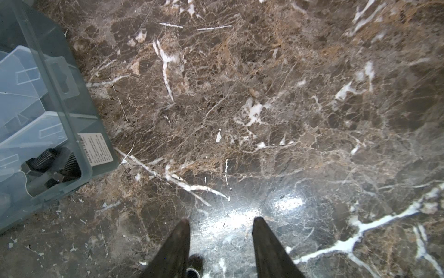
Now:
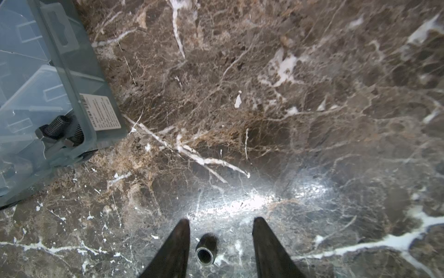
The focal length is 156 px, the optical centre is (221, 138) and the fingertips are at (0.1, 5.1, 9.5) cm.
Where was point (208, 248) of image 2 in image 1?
[195, 268]
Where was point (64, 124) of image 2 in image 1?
[52, 157]
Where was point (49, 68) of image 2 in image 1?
[51, 113]
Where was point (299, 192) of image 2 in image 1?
[270, 210]
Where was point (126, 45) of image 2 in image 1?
[120, 87]
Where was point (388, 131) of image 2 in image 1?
[330, 160]
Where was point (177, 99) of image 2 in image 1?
[166, 135]
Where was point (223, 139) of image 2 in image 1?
[207, 168]
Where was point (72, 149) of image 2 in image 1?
[67, 184]
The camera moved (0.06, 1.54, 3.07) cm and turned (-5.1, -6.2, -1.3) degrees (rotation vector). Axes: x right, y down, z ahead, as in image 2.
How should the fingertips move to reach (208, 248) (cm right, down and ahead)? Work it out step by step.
Same point in image 1: (195, 268)
Lens distortion: small
Corrected for the turn = (195, 268) rotated by (5.1, 6.2, 1.3) degrees = (211, 244)
Parallax in y = 244 - 248 = -4 px, too small to triangulate
Depth by eye ≈ 16.2 cm
Right of the camera ≈ -1.4 cm
Down from the camera ≈ 10.7 cm
From the fingertips = (right, down, depth) - fingertips = (-1.4, 10.7, 16.2) - (0.1, 5.1, 9.5) = (-1.5, 5.6, 6.7) cm
Is that point where the fingertips would close? no
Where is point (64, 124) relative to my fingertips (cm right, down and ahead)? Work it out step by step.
Same point in image 1: (52, 157)
Lens distortion: small
Corrected for the turn = (52, 157) rotated by (5.1, 6.2, 1.3) degrees = (86, 139)
Parallax in x = 86 - 64 = 22 px
Pixels from centre = 86 - 221 = -135 px
Depth = (focal length · move right - pixels from centre · move ahead) / parallax = (156 · 0.06 - (-135) · 3.07) / 22 = (9.36 - (-414.45)) / 22 = 423.81 / 22 = 19.3 cm
Right of the camera ≈ -19.4 cm
Down from the camera ≈ -1.5 cm
From the fingertips = (right, down, depth) - fingertips = (-19.4, -1.5, 19.3) - (0.1, 5.1, 9.5) = (-19.5, -6.6, 9.8) cm
Is that point where the fingertips would close? no
